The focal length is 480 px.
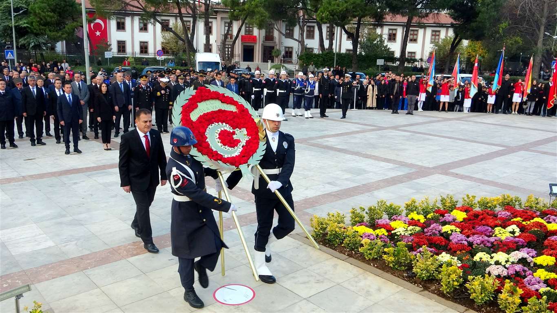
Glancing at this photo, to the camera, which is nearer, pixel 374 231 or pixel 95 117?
pixel 374 231

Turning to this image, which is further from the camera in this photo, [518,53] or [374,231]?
[518,53]

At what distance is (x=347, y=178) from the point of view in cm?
1002

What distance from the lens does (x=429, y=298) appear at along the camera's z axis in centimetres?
509

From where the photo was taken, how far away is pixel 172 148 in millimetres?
4727

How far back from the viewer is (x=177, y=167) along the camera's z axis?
15.0ft

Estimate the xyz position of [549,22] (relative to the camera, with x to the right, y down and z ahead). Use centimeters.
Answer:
(2134, -1058, 3744)

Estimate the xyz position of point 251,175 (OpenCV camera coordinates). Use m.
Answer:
(-0.30, 0.21, 5.43)

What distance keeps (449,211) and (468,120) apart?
547 inches

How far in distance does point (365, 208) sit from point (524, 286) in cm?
339

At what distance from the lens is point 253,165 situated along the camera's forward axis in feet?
17.9

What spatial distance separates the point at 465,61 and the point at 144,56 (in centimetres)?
3823

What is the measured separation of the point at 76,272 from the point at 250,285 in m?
2.06

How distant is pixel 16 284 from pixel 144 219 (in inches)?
61.6

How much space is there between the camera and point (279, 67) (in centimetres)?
5112

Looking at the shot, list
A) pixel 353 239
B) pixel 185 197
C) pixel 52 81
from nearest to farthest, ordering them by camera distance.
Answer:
pixel 185 197
pixel 353 239
pixel 52 81

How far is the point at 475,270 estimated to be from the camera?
5250mm

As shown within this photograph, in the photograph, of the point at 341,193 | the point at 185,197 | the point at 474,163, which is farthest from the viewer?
the point at 474,163

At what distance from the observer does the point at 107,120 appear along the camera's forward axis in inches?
475

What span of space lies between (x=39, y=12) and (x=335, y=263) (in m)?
42.4

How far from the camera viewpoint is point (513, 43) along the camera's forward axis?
38.1 m

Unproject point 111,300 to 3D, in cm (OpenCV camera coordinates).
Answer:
(-172, 148, 489)
